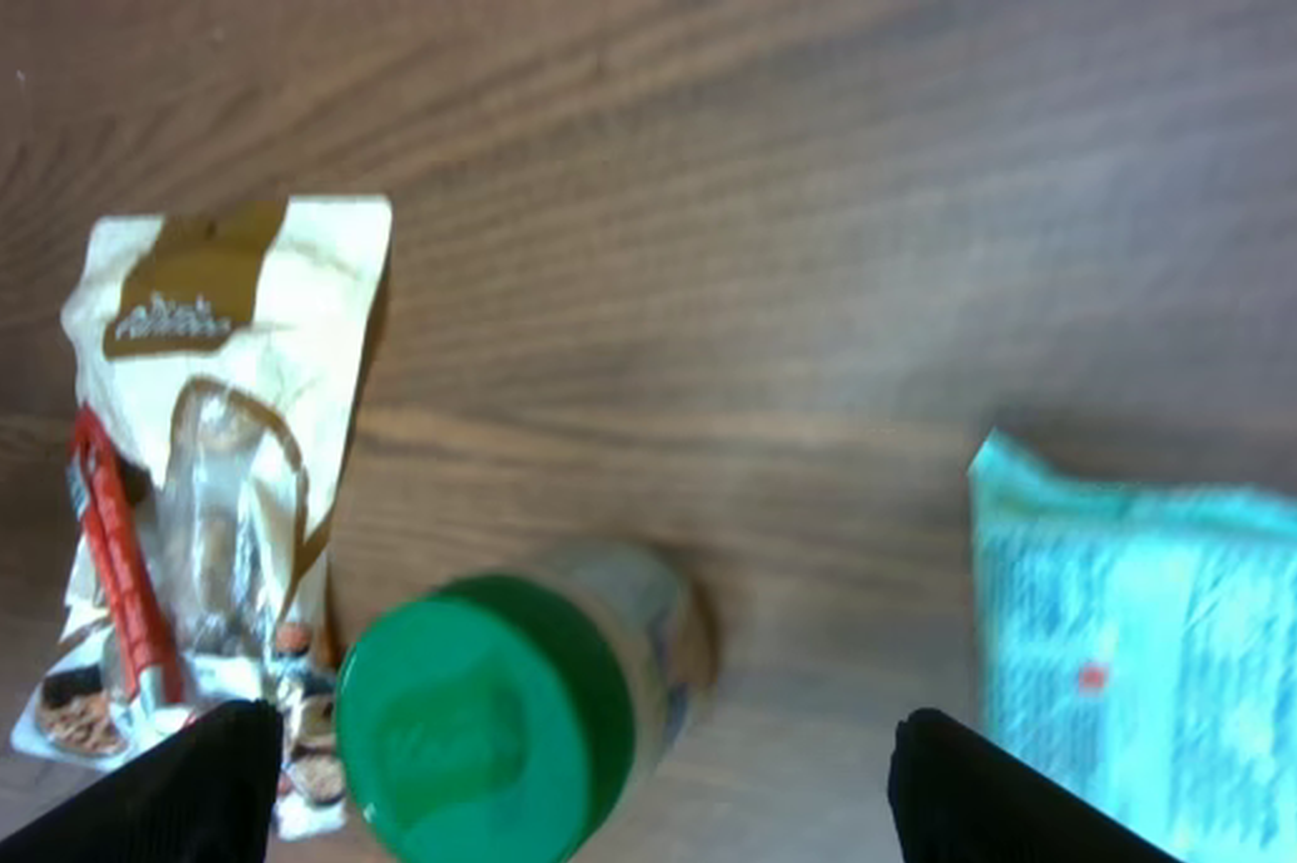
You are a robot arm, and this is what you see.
Hey, how wide's the green-lidded jar at x=528, y=681?
around 0.058 m
So how long's the green-lidded jar at x=528, y=681?
around 0.099 m
How far away from the viewer does the green-lidded jar at x=528, y=681 sit?
around 0.161 m
Depth reading at the teal packet at x=1190, y=603?
around 0.162 m
Estimate the distance that separates the green-lidded jar at x=528, y=681 and the teal packet at x=1190, y=603.
around 0.134 m
